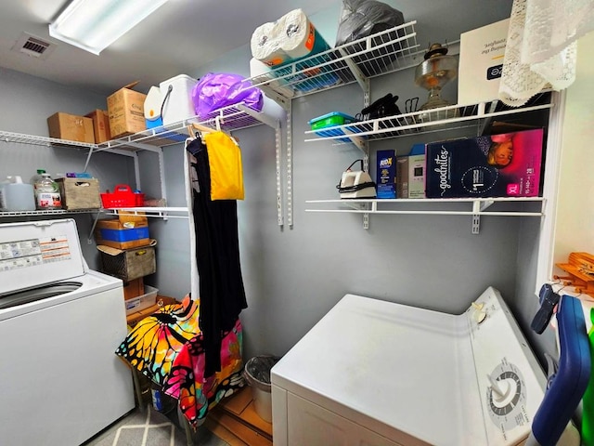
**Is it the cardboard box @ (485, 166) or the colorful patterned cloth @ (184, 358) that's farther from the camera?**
The colorful patterned cloth

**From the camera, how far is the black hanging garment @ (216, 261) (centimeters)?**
132.9 cm

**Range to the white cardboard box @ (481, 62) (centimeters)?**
85.5 cm

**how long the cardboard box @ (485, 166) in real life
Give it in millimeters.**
367 mm

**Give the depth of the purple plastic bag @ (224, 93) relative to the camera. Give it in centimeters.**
139.4 cm

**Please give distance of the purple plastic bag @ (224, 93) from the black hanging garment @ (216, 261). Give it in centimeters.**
80.4 cm

